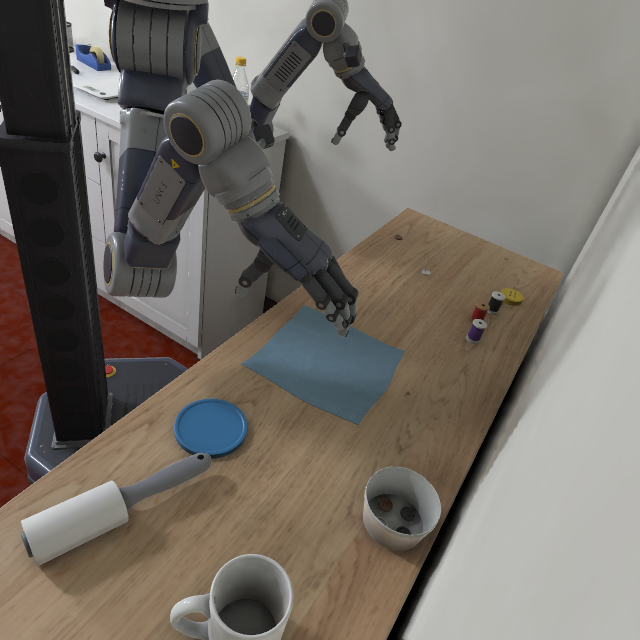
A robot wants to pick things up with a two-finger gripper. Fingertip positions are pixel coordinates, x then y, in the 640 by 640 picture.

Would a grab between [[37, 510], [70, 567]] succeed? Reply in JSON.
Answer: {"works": true}

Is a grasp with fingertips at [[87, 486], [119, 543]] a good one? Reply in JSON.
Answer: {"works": true}

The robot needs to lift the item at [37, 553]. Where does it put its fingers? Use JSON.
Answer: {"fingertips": [[62, 499], [87, 558]]}

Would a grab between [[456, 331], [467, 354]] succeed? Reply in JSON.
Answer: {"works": false, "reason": "misses"}

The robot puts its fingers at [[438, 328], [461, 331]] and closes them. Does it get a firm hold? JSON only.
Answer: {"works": false, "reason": "misses"}

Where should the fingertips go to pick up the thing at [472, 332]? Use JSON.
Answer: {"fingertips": [[463, 333], [486, 336]]}

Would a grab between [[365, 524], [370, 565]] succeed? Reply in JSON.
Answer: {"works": false, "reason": "finger_hits_object"}

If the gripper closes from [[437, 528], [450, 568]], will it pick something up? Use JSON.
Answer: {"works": false, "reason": "misses"}

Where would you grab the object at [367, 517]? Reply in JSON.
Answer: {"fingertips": [[357, 511], [418, 556]]}

